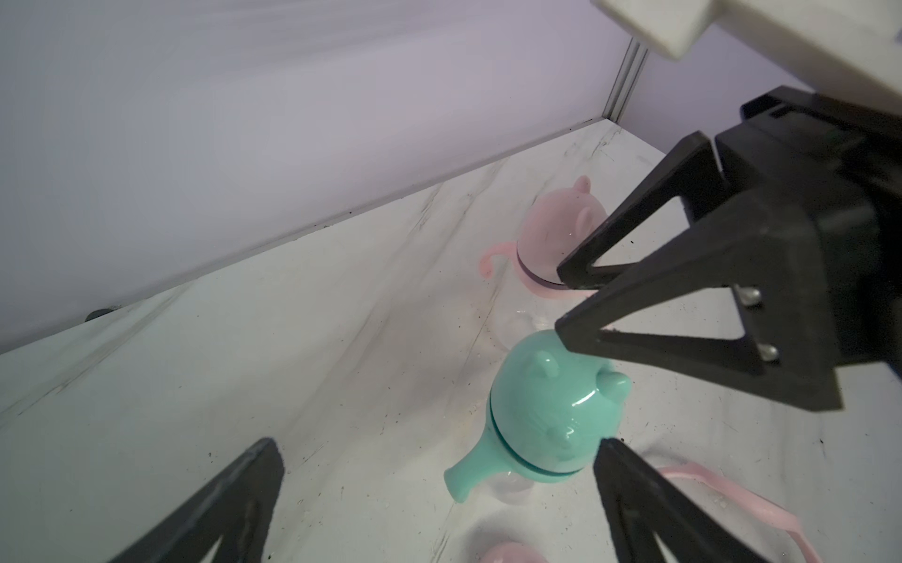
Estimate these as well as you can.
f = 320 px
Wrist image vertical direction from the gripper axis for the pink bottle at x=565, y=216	Up
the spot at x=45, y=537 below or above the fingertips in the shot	Below
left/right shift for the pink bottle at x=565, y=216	9 centimetres right
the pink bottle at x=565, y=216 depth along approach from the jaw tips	16 centimetres
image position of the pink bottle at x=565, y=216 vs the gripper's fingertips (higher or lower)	Higher
